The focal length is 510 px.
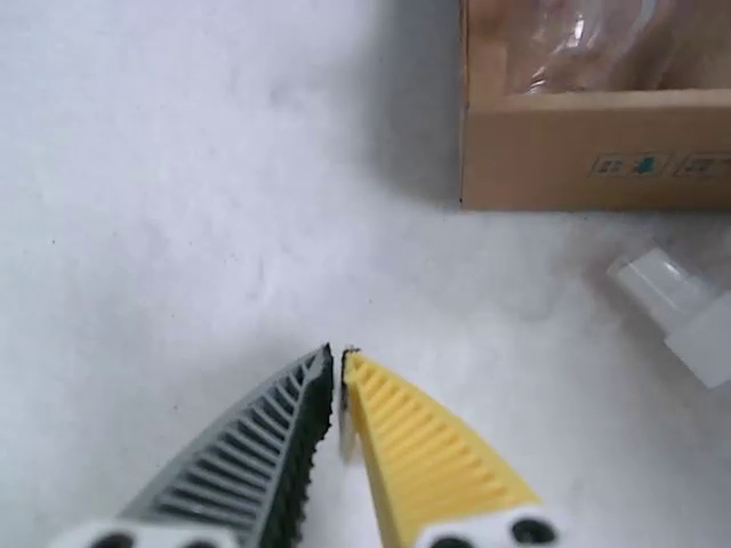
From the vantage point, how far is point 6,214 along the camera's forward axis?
213 millimetres

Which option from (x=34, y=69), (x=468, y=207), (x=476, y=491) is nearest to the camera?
(x=476, y=491)

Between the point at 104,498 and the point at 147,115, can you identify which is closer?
the point at 104,498

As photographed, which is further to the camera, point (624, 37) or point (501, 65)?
point (624, 37)

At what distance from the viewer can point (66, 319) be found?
190 millimetres

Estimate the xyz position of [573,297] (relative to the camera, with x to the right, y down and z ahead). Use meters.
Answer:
(0.063, 0.006, 0.157)

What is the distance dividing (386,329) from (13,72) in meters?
0.220

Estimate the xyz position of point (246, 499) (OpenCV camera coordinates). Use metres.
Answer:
(-0.020, 0.037, 0.085)

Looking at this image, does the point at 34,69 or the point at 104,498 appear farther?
the point at 34,69

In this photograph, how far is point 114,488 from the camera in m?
0.166

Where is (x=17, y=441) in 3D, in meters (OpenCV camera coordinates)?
(-0.121, 0.057, 0.178)

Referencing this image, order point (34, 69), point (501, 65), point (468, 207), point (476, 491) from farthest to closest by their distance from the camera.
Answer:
point (34, 69) > point (468, 207) > point (501, 65) > point (476, 491)

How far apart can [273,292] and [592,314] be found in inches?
4.01

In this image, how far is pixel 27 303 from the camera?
0.643 ft

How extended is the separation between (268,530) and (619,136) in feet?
0.407

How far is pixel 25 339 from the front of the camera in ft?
0.627

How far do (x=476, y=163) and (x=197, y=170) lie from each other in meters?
0.111

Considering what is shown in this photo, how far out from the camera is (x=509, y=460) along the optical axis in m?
0.145

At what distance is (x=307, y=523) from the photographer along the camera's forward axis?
15.0 centimetres

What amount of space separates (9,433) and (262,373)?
0.094 m

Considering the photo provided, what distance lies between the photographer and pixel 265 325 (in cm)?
17.4

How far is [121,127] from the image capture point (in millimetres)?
216

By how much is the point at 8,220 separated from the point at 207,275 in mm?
96
